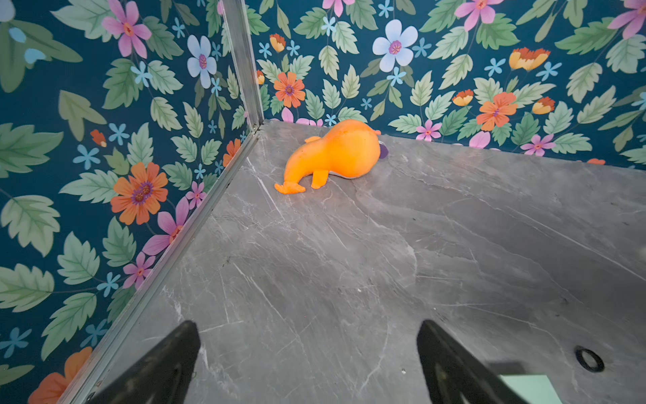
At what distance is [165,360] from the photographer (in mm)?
71

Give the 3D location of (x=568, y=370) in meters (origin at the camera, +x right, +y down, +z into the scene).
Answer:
(0.305, 0.186, 0.271)

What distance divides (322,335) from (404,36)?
1.745ft

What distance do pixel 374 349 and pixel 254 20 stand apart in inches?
25.39

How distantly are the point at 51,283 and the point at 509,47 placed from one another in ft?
2.606

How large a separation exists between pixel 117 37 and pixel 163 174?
19.5 centimetres

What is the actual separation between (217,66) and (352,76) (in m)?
0.307

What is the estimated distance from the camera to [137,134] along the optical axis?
0.358 m

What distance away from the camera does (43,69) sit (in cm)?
24.6

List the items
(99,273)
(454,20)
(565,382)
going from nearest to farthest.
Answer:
(565,382) → (99,273) → (454,20)

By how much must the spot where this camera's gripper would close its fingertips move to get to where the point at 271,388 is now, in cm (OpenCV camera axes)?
(-4.8, 15.5, 17.4)

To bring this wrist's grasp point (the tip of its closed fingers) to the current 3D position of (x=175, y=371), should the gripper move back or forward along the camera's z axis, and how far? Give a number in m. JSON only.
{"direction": "back", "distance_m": 0.023}

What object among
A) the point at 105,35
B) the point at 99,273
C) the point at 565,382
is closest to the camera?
the point at 565,382

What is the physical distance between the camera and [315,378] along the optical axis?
27.4 centimetres

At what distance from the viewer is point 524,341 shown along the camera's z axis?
0.292 m

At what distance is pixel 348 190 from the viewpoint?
46.4 centimetres

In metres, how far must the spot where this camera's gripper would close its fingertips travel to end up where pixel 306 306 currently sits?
0.247

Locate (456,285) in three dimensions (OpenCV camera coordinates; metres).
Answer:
(0.215, 0.116, 0.338)

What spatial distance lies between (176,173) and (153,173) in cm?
5.1

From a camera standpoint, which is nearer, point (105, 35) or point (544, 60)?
point (105, 35)

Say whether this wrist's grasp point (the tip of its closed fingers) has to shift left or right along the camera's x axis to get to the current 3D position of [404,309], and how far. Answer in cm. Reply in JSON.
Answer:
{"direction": "right", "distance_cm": 12.9}

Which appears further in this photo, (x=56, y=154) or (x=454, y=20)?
(x=454, y=20)

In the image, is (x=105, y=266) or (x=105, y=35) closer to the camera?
(x=105, y=35)

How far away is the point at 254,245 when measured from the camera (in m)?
0.390

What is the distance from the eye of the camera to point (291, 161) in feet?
1.533

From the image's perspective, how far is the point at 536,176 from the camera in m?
0.472

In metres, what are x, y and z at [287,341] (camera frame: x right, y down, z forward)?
(-0.033, 0.170, 0.299)
